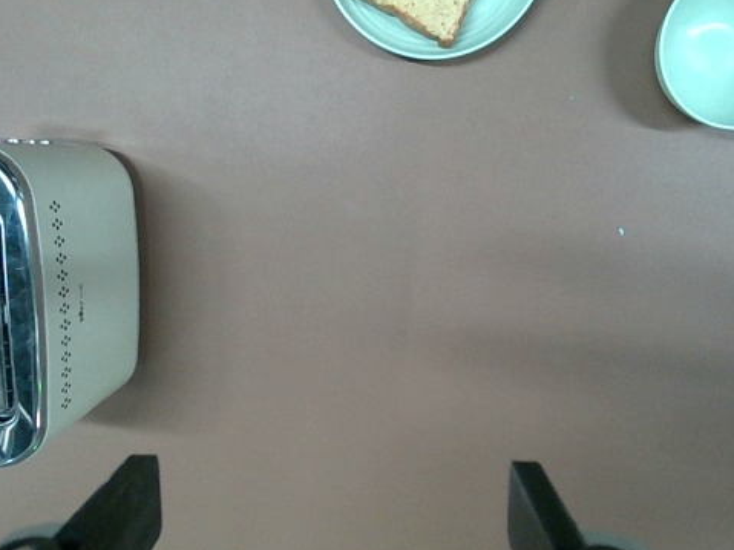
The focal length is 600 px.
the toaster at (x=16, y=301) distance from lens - 17.1 inches
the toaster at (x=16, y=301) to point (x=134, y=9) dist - 11.6 inches
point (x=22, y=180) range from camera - 16.7 inches
